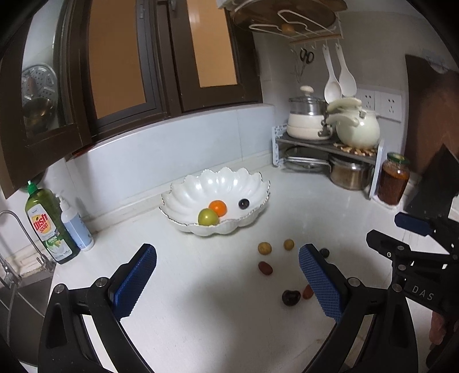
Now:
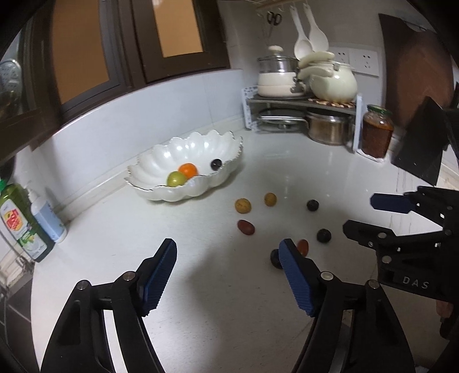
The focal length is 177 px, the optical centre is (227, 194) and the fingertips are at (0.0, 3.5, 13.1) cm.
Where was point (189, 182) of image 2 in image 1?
[221, 224]
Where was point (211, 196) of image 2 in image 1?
[237, 235]
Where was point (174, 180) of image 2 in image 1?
[206, 217]
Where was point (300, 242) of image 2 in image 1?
[307, 287]
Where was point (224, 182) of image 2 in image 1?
[250, 224]
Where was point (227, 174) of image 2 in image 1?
[253, 218]
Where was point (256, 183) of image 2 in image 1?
[279, 227]
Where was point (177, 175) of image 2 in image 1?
[209, 212]
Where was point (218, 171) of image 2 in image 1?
[247, 216]
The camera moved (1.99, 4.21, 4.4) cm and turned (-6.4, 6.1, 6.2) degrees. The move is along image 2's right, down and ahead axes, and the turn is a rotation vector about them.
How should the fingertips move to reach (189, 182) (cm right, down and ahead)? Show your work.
Same point in image 1: (221, 224)
Lens distortion: small
With the camera's turn undone = (221, 224) rotated by (6.4, -6.1, -6.2) degrees = (204, 206)
Shift in y = 206 - 182 = 24 px
Pixels from centre = 206 - 194 = 12 px
Depth = (focal length * move down - pixels from centre * move ahead) / shift = (177 * 4.21 - 12 * 4.4) / 24 = (745.17 - 52.8) / 24 = 692.37 / 24 = 28.8 cm
Right of the camera ~ -6.4 cm
Down from the camera ~ -2.1 cm
From the fingertips = (right, down, depth) - fingertips = (-6.4, -2.1, 28.8) - (0.0, 3.5, 13.1) = (-6.4, -5.6, 15.7) cm
Between the fingers? no
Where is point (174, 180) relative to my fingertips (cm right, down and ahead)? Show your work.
Same point in image 1: (206, 217)
Lens distortion: small
With the camera's turn undone = (206, 217) rotated by (6.4, -6.1, -6.2) degrees = (188, 201)
Shift in y = 201 - 180 = 21 px
Pixels from centre = 201 - 194 = 7 px
Depth = (focal length * move down - pixels from centre * move ahead) / shift = (177 * 4.21 - 7 * 4.4) / 21 = (745.17 - 30.8) / 21 = 714.37 / 21 = 34.0 cm
Right of the camera ~ -10.5 cm
Down from the camera ~ -2.8 cm
From the fingertips = (right, down, depth) - fingertips = (-10.5, -2.8, 34.0) - (0.0, 3.5, 13.1) = (-10.5, -6.3, 20.9) cm
Between the fingers? no
